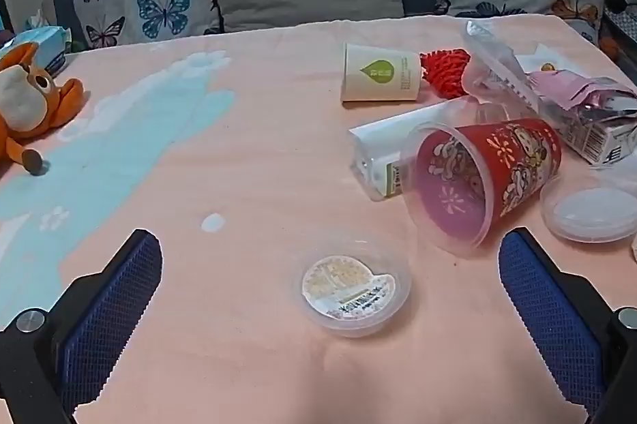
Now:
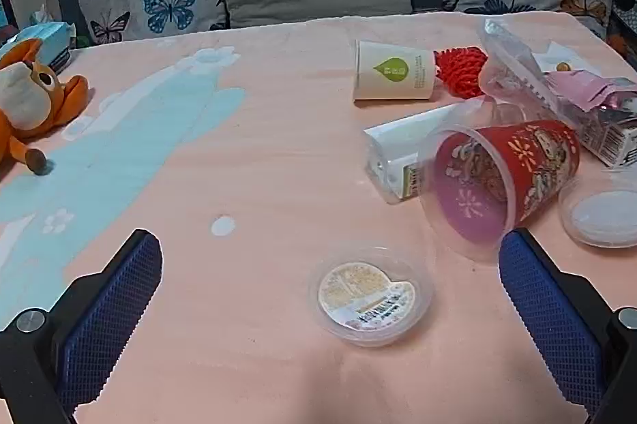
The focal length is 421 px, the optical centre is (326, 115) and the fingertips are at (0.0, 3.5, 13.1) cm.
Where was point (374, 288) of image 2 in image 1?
[356, 280]
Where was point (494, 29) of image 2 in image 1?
[475, 31]
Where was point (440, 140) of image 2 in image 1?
[421, 138]
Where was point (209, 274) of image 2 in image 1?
[199, 268]
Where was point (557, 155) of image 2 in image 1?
[537, 152]
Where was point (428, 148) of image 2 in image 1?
[410, 146]
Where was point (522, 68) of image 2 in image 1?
[504, 68]
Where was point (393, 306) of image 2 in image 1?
[374, 297]
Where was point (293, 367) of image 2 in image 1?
[278, 355]
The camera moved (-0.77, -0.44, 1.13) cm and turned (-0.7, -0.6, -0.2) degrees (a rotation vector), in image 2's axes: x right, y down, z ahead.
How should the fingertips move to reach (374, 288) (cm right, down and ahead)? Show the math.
In image 1: (356, 280)
Lens distortion: too large to triangulate
Estimated depth ≈ 23.9 cm
Right of the camera ≈ 2.9 cm
Down from the camera ≈ 10.5 cm
Offset = (right, down, depth) - fingertips = (2.9, 10.5, 23.9) - (0.0, 3.5, 13.1) = (2.9, 7.0, 10.8) cm
Is that point where the fingertips would close? no
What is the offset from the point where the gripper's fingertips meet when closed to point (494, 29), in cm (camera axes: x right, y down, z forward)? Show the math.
In image 1: (475, 31)
Lens distortion: too large to triangulate
Estimated depth ≈ 31.9 cm
Right of the camera ≈ 13.6 cm
Down from the camera ≈ -7.0 cm
Offset = (right, down, depth) - fingertips = (13.6, -7.0, 31.9) - (0.0, 3.5, 13.1) = (13.6, -10.5, 18.8) cm
Is that point where the fingertips would close? no
